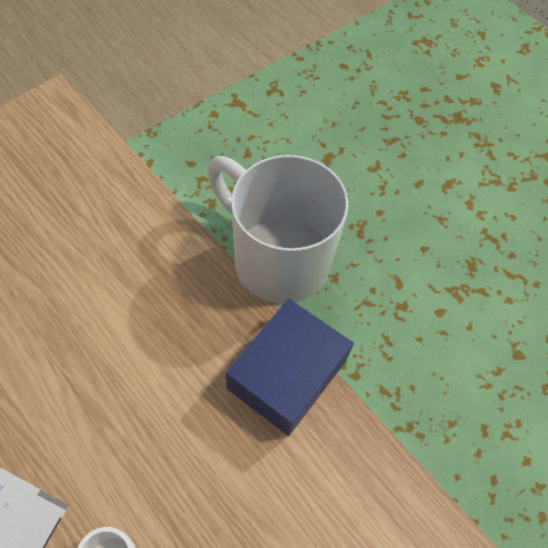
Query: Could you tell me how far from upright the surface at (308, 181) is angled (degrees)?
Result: 1
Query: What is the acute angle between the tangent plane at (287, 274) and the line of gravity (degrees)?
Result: 1
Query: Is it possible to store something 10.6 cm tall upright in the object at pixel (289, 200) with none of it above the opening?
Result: no
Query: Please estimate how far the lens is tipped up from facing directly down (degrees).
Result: 29
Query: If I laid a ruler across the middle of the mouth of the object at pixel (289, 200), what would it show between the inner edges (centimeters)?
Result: 6.8
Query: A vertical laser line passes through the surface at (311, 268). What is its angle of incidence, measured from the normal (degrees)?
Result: 89
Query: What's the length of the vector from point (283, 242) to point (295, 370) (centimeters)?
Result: 11.0
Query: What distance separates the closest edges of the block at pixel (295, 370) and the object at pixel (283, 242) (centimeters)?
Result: 1.1
